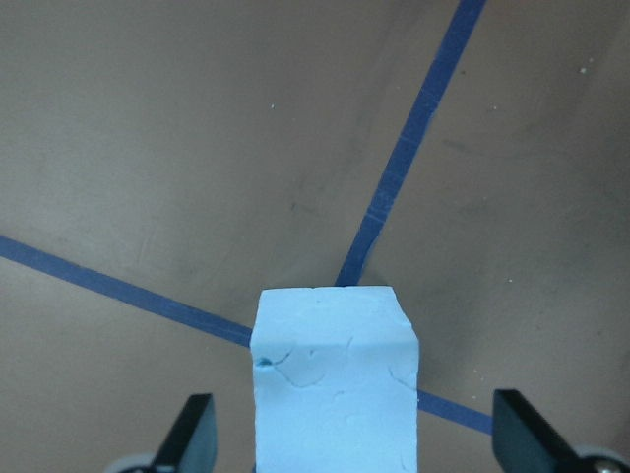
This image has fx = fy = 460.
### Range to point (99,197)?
The camera sees point (99,197) at a depth of 0.204 metres.

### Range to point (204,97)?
The camera sees point (204,97) at a depth of 0.195 metres.

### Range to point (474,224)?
The camera sees point (474,224) at a depth of 0.208 metres.

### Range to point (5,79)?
The camera sees point (5,79) at a depth of 0.193 metres.

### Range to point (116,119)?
The camera sees point (116,119) at a depth of 0.197 metres.

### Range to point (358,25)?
The camera sees point (358,25) at a depth of 0.188 metres.

